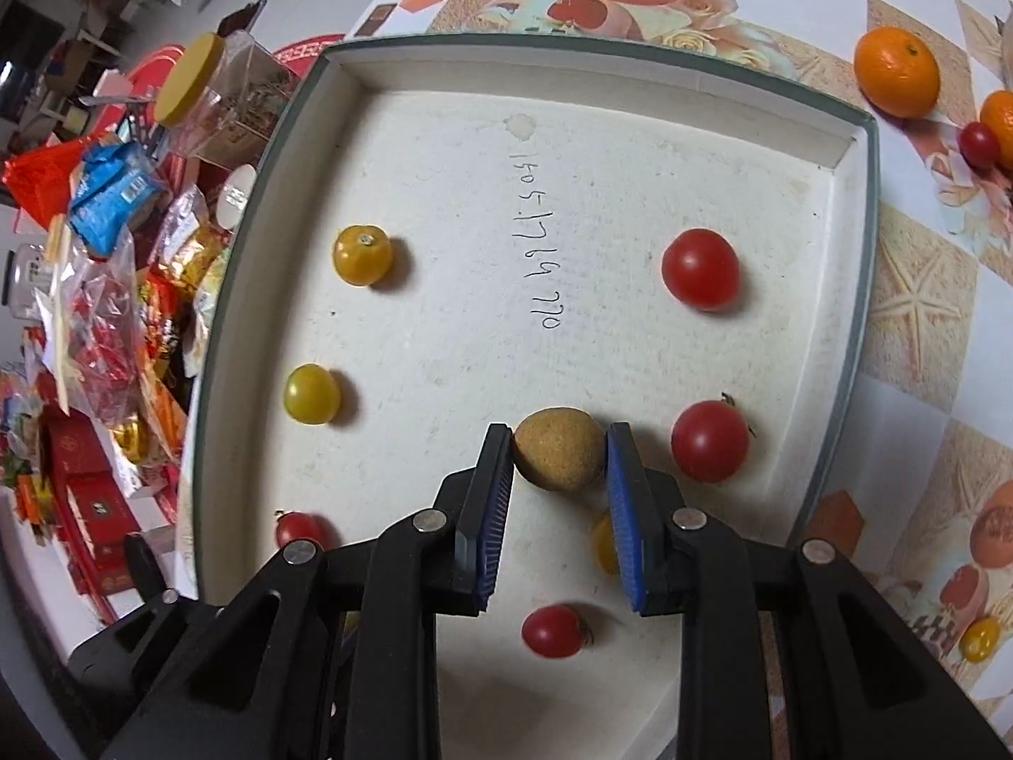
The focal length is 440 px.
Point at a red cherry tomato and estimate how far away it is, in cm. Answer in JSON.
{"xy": [698, 265], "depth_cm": 11.2}
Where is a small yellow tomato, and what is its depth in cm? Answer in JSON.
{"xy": [363, 252], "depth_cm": 13.4}
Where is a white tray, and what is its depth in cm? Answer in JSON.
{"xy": [419, 137], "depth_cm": 15.6}
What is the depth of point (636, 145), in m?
0.138
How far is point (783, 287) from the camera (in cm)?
12.5
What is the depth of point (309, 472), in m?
0.151
